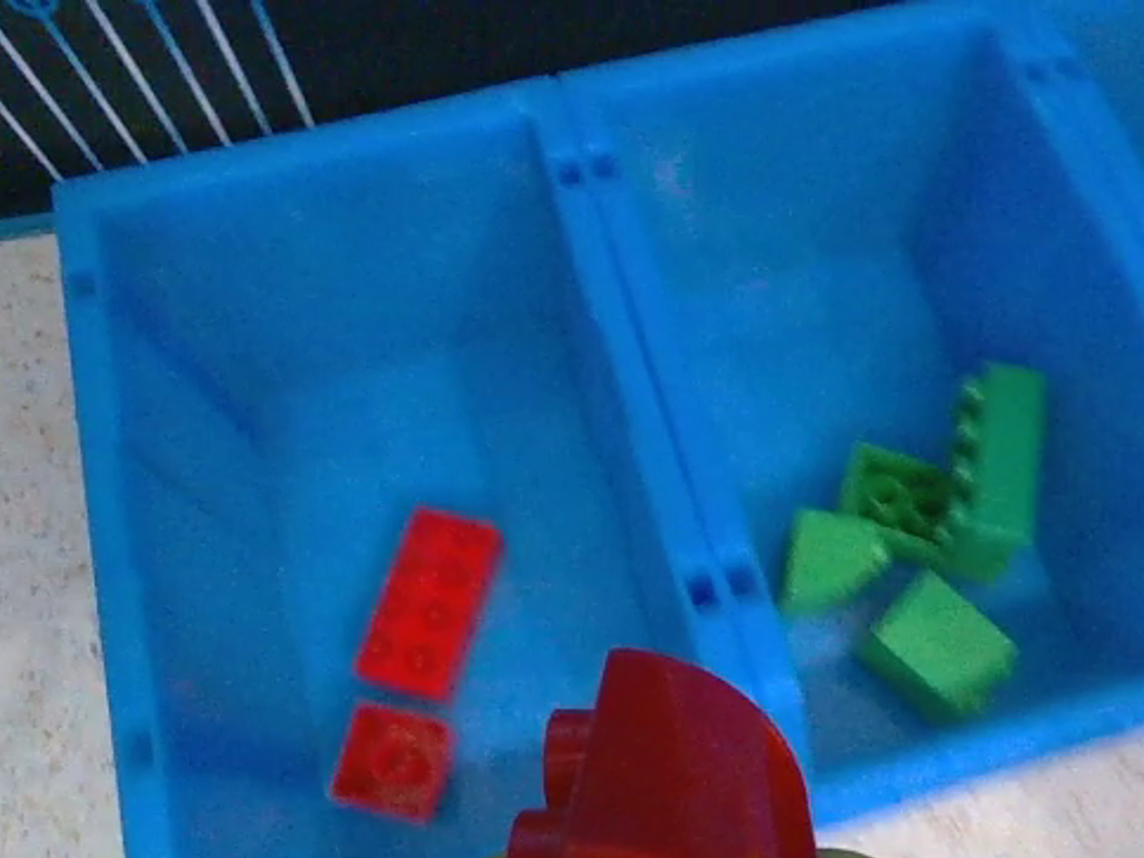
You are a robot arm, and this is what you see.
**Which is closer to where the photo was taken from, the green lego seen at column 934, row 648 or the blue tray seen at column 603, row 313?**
the blue tray

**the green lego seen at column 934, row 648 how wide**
1.7 inches

